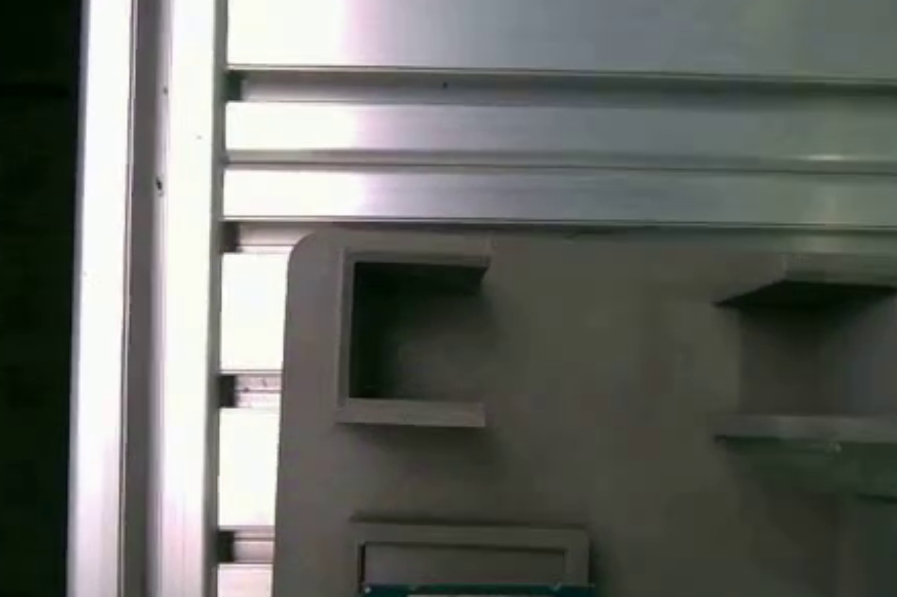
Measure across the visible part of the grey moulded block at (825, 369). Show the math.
True size ≈ 3.7 cm
Opposite edges: (825, 259), (825, 440)
Apparent size = 440 − 259 = 181 px
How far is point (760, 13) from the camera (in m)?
0.216
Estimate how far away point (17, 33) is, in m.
1.043
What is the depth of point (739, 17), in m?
0.216
